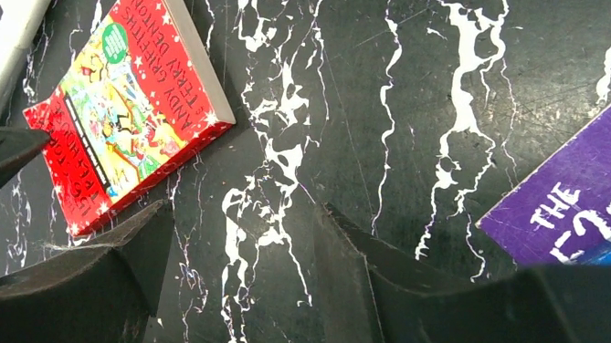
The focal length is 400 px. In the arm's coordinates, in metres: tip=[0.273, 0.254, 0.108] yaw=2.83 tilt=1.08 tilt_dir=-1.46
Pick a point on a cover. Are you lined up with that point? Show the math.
Cover: at (574, 206)
Spot straight below the gripper: (345, 200)
Offset right in the image ≈ 0.103 m
Offset up in the image ≈ 0.000 m
Image right, in the arm's axes = (cos(yaw), sin(yaw)) = (cos(2.83), sin(2.83)) = (-0.952, 0.307)
Image up, in the arm's axes = (-sin(yaw), cos(yaw)) = (-0.307, -0.952)
Move = offset right * image right + offset up * image up = 0.103 * (-0.952, 0.307) + 0.000 * (-0.307, -0.952) = (-0.098, 0.032) m
Target = tip + move = (0.273, 0.254) + (-0.098, 0.032) = (0.175, 0.286) m
Length of the move = sqrt((-0.098)^2 + 0.032^2) = 0.103 m
Lined up (within 0.02 m)? 0.103 >= 0.02, so no
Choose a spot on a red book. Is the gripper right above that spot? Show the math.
Red book: at (134, 112)
Spot straight below the gripper: (345, 200)
Offset right in the image ≈ -0.157 m
Offset up in the image ≈ 0.065 m
Image right, in the arm's axes = (cos(yaw), sin(yaw)) = (cos(2.83), sin(2.83)) = (-0.952, 0.307)
Image up, in the arm's axes = (-sin(yaw), cos(yaw)) = (-0.307, -0.952)
Move = offset right * image right + offset up * image up = -0.157 * (-0.952, 0.307) + 0.065 * (-0.307, -0.952) = (0.130, -0.110) m
Target = tip + move = (0.273, 0.254) + (0.130, -0.110) = (0.403, 0.144) m
Length of the move = sqrt(0.130^2 + (-0.110)^2) = 0.170 m
Lined up (within 0.02 m)? 0.170 >= 0.02, so no
